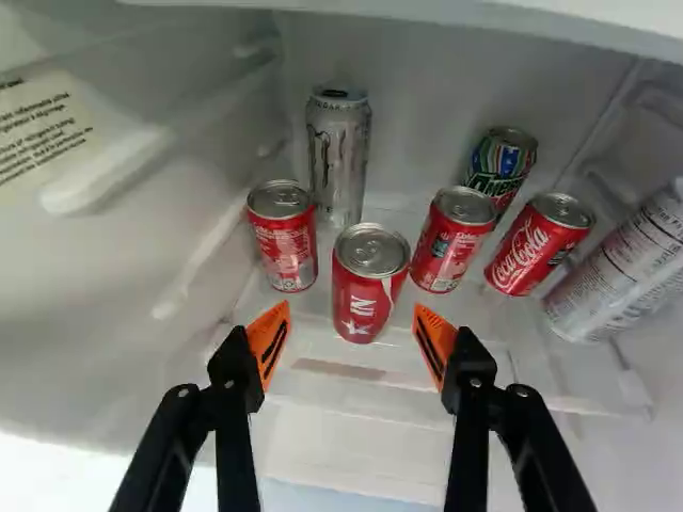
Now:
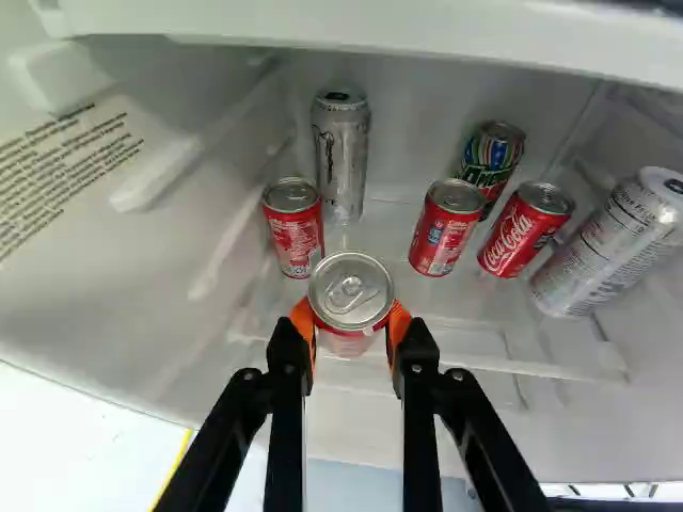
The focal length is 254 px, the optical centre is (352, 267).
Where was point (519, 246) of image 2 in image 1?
[532, 263]
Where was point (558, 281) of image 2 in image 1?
[577, 302]
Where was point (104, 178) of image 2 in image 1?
[32, 172]
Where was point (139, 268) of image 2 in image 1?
[81, 284]
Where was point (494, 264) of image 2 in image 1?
[504, 280]
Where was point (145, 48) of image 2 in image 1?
[99, 19]
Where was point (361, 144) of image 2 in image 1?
[360, 147]
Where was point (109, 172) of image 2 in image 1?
[40, 165]
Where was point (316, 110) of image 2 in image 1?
[311, 108]
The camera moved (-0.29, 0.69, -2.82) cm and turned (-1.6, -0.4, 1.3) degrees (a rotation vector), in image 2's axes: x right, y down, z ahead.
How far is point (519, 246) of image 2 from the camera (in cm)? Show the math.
In image 1: (532, 263)
Lens distortion: small
With the camera's turn undone = (532, 263) rotated by (1.6, 0.4, -1.3) degrees = (535, 252)
Disparity in x = 535 - 519 = 16 px
Pixels from centre = 535 - 352 = 183 px
Depth = (focal length * move right - pixels from centre * move ahead) / disparity = (254 * (-0.29) - 183 * (-2.82)) / 16 = (-73.66 - (-516.06)) / 16 = 442.4 / 16 = 27.6 cm
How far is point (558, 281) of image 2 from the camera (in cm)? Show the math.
In image 1: (577, 302)
Lens distortion: small
With the camera's turn undone = (577, 302) rotated by (1.6, 0.4, -1.3) degrees = (580, 290)
Disparity in x = 580 - 558 = 22 px
Pixels from centre = 580 - 352 = 228 px
Depth = (focal length * move right - pixels from centre * move ahead) / disparity = (254 * (-0.29) - 228 * (-2.82)) / 22 = (-73.66 - (-642.96)) / 22 = 569.3 / 22 = 25.9 cm
